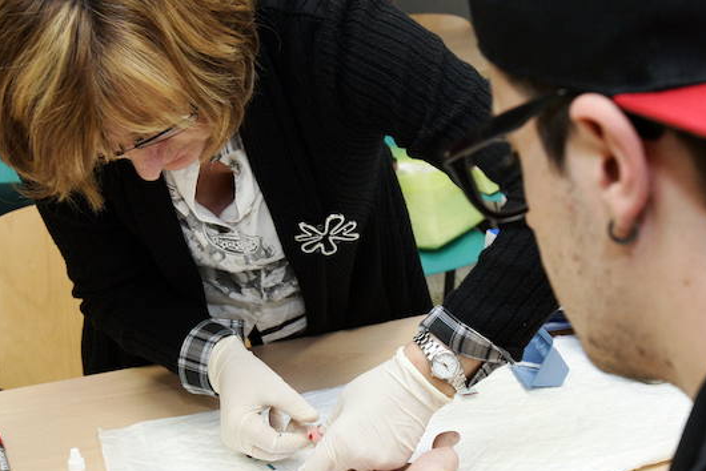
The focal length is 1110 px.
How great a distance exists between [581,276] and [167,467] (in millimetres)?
741

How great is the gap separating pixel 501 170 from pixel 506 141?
395 mm

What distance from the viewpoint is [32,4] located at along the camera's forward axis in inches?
43.2

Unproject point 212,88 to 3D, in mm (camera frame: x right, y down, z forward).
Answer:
(-150, -157, 1200)

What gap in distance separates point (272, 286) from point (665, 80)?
1.00 metres

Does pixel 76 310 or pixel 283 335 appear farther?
pixel 76 310

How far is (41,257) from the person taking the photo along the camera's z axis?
6.50ft

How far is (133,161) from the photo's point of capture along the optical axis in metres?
1.28

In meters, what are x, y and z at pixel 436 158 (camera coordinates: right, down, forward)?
(0.09, -0.08, 1.24)

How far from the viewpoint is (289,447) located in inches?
50.3

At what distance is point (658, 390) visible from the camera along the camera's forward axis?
1393mm

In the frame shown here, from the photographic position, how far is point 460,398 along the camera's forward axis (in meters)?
1.42

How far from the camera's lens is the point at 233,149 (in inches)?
55.9

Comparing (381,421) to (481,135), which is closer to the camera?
(481,135)

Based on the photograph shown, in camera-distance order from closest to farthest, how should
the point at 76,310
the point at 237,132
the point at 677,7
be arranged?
the point at 677,7, the point at 237,132, the point at 76,310

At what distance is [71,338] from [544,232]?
57.2 inches

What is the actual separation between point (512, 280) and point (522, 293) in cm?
2

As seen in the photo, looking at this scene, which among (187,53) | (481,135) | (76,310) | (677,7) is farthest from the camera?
(76,310)

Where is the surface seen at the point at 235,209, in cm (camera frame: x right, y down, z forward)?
(-15, -3, 145)

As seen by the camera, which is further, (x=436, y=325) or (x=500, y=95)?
(x=436, y=325)

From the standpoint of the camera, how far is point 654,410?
4.44 ft

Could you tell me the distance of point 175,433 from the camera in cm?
138

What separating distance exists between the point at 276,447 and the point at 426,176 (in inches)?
60.5
